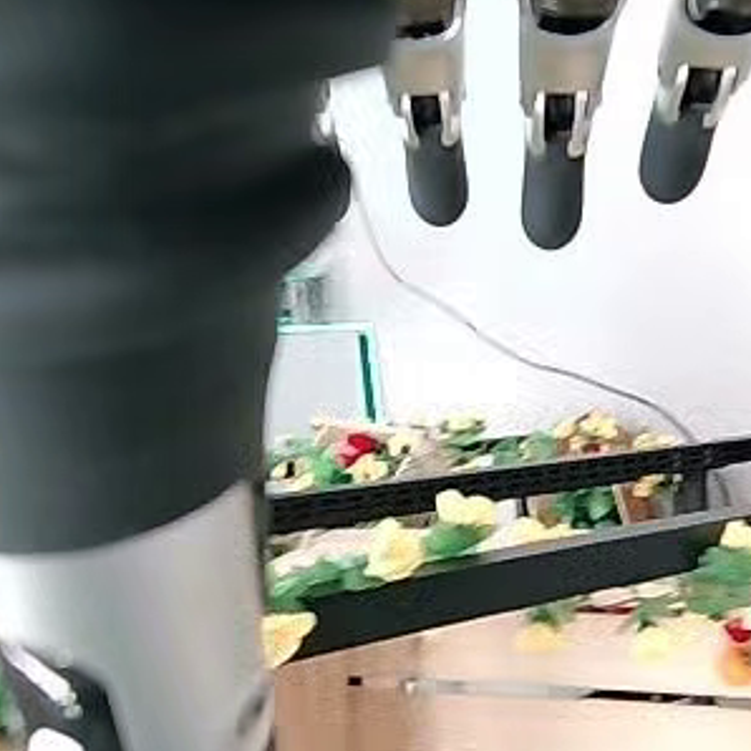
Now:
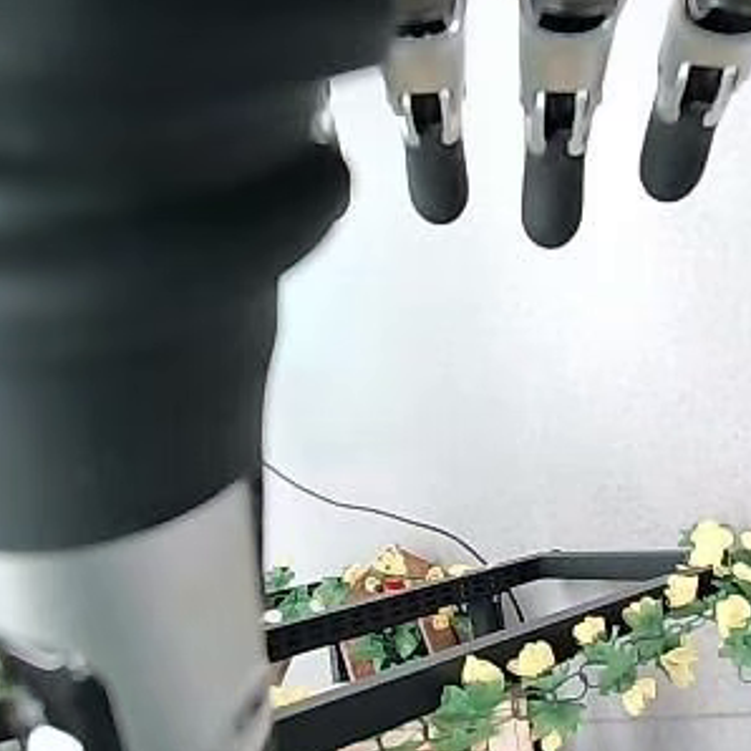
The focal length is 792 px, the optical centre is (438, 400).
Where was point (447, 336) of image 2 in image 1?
hidden
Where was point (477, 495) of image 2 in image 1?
[695, 367]
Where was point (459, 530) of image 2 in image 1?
[665, 402]
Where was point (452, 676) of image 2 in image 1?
[703, 540]
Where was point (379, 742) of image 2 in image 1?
[630, 590]
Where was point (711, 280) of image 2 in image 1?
out of view
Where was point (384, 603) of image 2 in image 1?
[598, 462]
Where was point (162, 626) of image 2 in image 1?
on the gripper
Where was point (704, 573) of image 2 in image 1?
out of view
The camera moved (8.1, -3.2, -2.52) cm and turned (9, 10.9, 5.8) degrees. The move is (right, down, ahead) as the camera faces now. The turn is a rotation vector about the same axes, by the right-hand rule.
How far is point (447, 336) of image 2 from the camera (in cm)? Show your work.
Same point in image 1: hidden, so can't triangulate
Depth by eye ≈ 115.0 cm
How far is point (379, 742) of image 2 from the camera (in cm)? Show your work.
Same point in image 1: (630, 590)
Lens distortion: small
Without the rotation = (630, 590) rotated by (-9, -10.9, -5.8) degrees = (506, 706)
Parallax in x = 506 - 379 = 127 px
Pixels from centre = 506 - 438 = 68 px
Depth = (focal length * move right - pixels from centre * move ahead) / parallax = (792 * 8.1 - 68 * (-2.52)) / 127 = (6415.2 - (-171.36)) / 127 = 6586.56 / 127 = 51.9 cm
